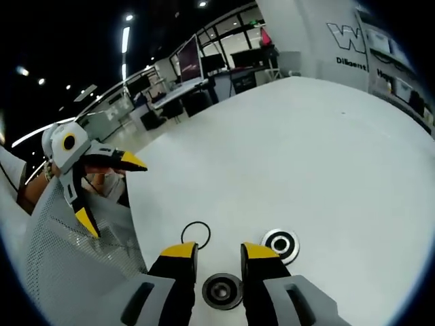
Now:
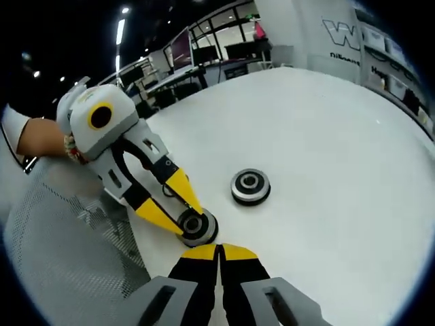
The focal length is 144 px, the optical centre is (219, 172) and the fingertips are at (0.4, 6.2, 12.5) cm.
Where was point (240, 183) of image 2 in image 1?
[271, 246]
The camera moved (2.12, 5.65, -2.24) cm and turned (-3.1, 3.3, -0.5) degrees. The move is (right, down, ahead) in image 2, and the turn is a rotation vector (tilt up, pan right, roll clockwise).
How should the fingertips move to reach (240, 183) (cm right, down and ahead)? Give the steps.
Same point in image 1: (271, 246)
Lens distortion: too large to triangulate
Estimated depth ≈ 15.4 cm
Right of the camera = (x - centre x) × depth / focal length = (240 - 219) × 15.4 / 144 = 2.2 cm
Down from the camera = (y - centre y) × depth / focal length = (183 - 172) × 15.4 / 144 = 1.2 cm
From the fingertips = (right, down, depth) - fingertips = (2.2, 1.2, 15.4) - (0.4, 6.2, 12.5) = (1.8, -5.0, 2.9) cm
Between the fingers? no
